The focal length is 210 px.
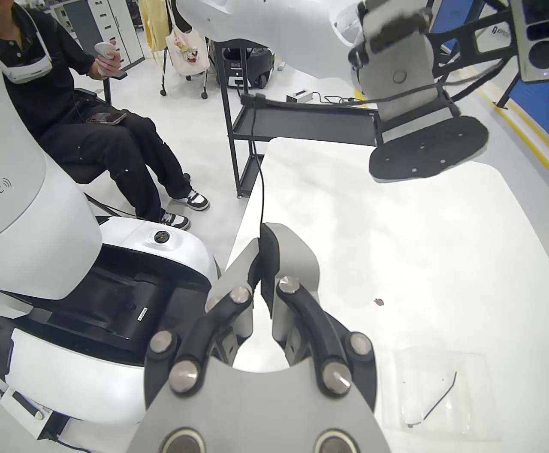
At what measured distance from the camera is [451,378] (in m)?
0.245

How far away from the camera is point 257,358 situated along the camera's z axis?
0.264 meters

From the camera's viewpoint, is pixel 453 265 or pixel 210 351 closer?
pixel 210 351

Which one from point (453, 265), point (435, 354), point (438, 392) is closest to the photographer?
point (438, 392)

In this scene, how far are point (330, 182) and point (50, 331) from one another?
777 millimetres

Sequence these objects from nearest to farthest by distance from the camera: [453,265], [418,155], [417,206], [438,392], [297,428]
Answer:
1. [297,428]
2. [418,155]
3. [438,392]
4. [453,265]
5. [417,206]

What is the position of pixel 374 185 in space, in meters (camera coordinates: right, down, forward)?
(0.234, -0.090, 0.440)

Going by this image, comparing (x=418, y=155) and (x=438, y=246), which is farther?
(x=438, y=246)

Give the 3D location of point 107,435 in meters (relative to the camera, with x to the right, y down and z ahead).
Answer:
(-0.493, 0.643, 0.608)

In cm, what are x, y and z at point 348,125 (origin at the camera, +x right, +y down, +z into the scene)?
(36.1, -44.8, 87.9)

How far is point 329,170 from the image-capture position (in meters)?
0.469

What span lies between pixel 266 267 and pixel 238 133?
84.1cm

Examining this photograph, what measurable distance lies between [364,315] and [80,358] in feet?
1.992

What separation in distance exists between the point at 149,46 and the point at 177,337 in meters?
2.297

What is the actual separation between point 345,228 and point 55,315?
788 mm

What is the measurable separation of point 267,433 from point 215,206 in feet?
3.605

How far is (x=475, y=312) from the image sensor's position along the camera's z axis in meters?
0.289

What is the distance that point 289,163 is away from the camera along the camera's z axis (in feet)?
1.591

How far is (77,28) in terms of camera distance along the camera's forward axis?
1833 millimetres

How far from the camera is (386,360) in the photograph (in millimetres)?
261

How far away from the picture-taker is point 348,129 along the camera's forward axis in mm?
858

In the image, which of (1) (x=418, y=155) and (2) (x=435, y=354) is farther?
(2) (x=435, y=354)

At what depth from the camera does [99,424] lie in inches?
16.50
